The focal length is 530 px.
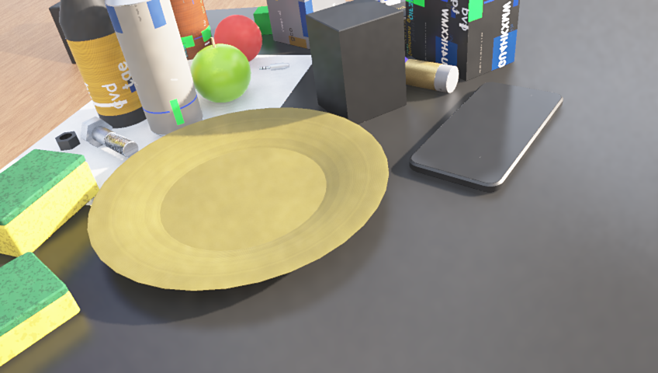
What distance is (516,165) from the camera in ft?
1.33

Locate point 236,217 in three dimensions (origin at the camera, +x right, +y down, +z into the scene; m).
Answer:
(-0.069, 0.023, 0.396)

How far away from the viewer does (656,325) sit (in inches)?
11.18

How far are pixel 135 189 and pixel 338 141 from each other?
0.17 meters

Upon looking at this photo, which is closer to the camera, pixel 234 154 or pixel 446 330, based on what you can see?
pixel 446 330

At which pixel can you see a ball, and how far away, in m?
(240, 35), 0.606 m

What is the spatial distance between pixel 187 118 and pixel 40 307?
0.24 meters

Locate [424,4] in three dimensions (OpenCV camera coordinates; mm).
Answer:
(99, -189, 549)

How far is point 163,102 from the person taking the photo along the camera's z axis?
1.608 ft

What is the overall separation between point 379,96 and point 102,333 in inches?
12.00

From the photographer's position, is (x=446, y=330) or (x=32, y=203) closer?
(x=446, y=330)

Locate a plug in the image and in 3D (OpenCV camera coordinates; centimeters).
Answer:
(275, 66), at (-6.2, -13.9, 61.3)

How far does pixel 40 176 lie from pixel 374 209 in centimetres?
26.0

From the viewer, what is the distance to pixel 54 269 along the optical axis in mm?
379

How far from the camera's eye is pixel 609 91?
49.0cm

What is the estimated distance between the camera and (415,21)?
1.879ft

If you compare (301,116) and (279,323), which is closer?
(279,323)

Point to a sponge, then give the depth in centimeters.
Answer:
[41, 197], 39.8 centimeters

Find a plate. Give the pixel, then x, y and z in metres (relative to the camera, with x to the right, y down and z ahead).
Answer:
(237, 198), at (-0.072, 0.009, 0.415)

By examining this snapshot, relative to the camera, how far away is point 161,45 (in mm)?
463

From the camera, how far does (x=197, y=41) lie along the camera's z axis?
24.74 inches
